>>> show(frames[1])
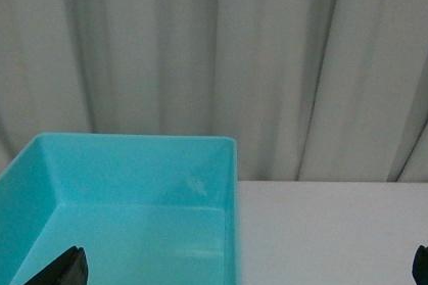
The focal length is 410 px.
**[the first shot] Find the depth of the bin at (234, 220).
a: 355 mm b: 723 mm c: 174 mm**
a

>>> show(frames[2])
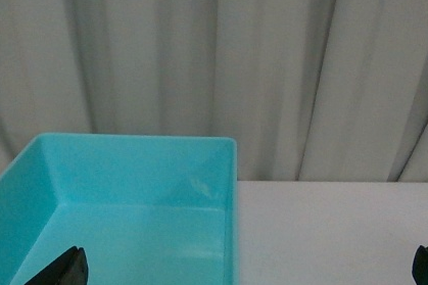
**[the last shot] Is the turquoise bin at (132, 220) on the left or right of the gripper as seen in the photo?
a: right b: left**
b

